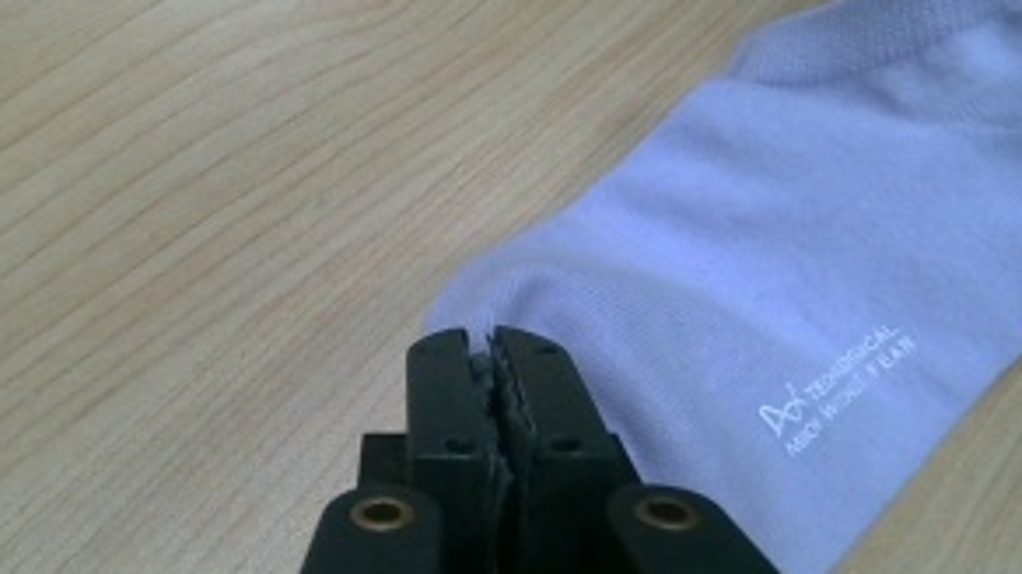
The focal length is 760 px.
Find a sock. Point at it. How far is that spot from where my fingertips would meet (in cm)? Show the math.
Where the fingertips would meet: at (467, 400), depth ~ 11.4 cm
Sock: at (796, 281), depth ~ 15.4 cm
Ahead = object depth - fingertip depth = 15.4 - 11.4 = 4.0 cm
Right of the fingertips ~ 7.0 cm
Down from the fingertips ~ -2.1 cm
Distance = sqrt(ahead**2 + right**2 + down**2) = sqrt(4.0**2 + 7.0**2 + (-2.1)**2) = 8.3 cm
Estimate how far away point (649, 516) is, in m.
0.070
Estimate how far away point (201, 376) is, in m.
0.148
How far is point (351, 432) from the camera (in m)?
0.145
